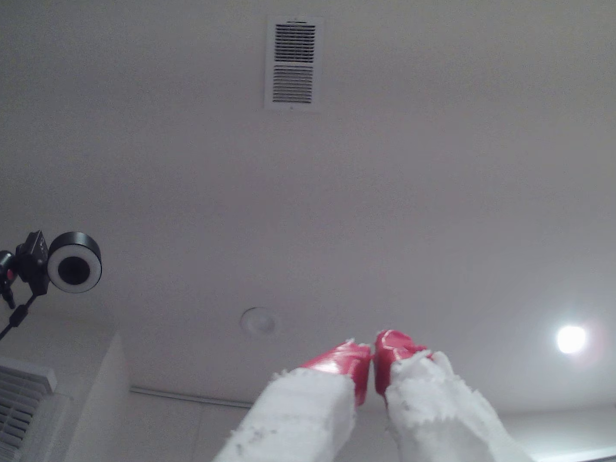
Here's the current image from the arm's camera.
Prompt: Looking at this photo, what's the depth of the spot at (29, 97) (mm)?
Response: ~1012 millimeters

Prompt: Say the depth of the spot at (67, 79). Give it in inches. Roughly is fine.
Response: ~39 inches

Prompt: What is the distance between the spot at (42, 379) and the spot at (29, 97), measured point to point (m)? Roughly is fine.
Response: ~0.63 meters

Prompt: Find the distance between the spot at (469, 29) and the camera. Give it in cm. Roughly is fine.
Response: ~90 centimeters

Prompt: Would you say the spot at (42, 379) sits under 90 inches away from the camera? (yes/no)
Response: yes

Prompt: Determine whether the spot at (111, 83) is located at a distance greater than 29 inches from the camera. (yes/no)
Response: yes

